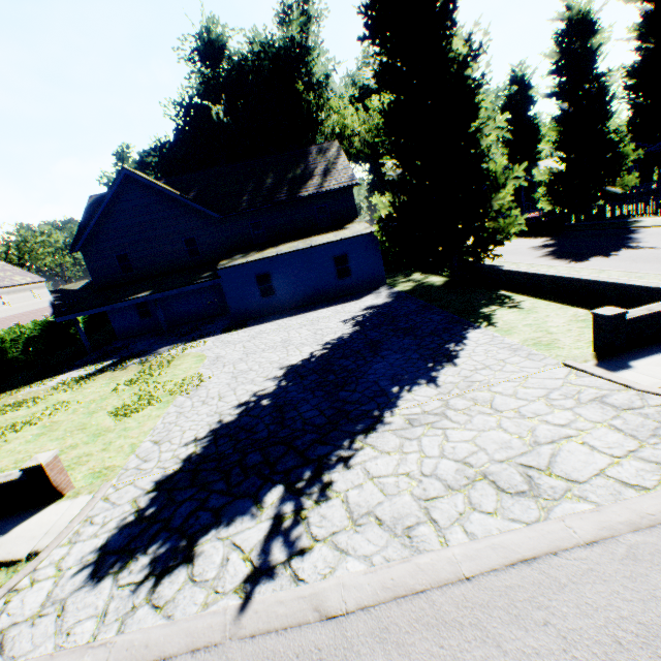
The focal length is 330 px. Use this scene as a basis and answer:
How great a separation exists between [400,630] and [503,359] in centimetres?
638

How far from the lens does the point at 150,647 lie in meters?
3.61

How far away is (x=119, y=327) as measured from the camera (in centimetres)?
2536

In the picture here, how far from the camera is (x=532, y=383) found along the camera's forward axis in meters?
6.77

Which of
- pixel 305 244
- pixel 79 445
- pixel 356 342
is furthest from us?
pixel 305 244

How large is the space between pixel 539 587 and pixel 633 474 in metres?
2.15

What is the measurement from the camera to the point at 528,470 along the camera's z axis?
467 cm

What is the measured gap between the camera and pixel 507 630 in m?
3.04

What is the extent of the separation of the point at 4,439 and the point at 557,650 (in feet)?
48.4

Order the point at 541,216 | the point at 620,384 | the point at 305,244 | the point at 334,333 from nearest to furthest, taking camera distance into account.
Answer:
the point at 620,384
the point at 334,333
the point at 305,244
the point at 541,216

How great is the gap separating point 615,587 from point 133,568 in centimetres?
573

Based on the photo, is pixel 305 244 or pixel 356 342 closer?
pixel 356 342

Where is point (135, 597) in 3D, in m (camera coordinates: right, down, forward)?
(-2.48, 3.40, 4.20)

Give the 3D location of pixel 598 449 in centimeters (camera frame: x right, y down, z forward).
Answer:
(384, 171, 474)

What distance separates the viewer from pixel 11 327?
35.6 meters

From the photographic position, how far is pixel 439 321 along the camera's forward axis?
1191 cm

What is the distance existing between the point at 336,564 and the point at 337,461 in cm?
189

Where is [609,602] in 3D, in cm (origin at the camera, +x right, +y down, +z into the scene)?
(258, 252, 306)

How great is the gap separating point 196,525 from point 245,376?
20.5ft

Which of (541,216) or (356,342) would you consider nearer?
(356,342)

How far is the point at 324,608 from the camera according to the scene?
11.7 feet

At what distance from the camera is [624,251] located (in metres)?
15.4
